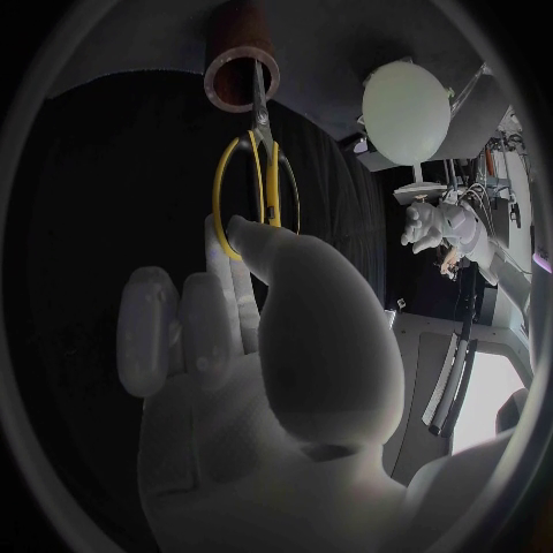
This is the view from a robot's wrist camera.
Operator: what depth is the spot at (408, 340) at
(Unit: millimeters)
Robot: 1709 mm
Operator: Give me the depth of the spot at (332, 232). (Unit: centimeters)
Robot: 96.6 cm
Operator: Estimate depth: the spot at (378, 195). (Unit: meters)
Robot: 1.824 m
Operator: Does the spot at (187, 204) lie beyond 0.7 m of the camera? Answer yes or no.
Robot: no
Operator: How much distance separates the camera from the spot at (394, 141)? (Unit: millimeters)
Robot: 168 mm
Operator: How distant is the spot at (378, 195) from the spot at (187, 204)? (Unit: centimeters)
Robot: 240.6 cm
